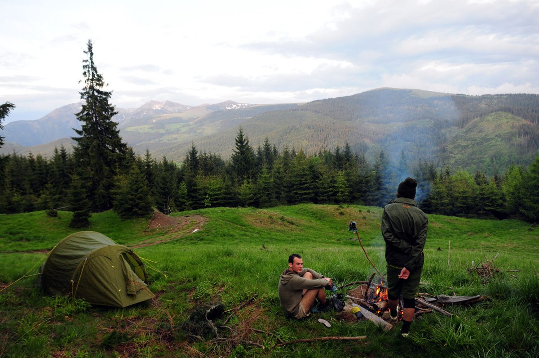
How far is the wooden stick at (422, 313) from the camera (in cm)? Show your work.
Opposite edges: (414, 317), (432, 311)
Real size ≈ 37.5 cm
Apparent size = √((432 − 414)² + (317 − 311)²) = 19 px
Focal length ≈ 270 px
Distance = focal length × real size ÷ apparent size = 270 × 37.5 ÷ 19 = 532.9 cm
